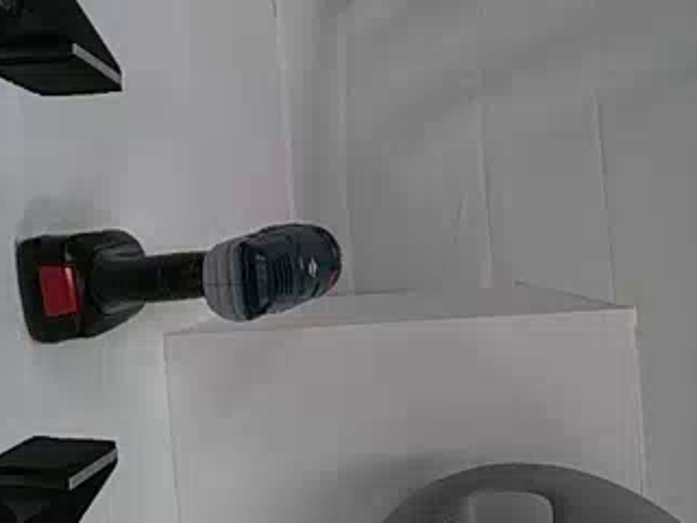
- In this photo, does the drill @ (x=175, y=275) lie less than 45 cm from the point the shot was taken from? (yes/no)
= yes
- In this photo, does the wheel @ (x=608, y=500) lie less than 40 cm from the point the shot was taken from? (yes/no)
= yes
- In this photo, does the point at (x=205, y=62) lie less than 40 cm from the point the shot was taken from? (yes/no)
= no
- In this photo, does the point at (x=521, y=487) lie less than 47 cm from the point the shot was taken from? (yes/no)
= yes
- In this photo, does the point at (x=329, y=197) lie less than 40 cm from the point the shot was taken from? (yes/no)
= no
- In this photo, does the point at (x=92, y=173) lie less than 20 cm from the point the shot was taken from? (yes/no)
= no
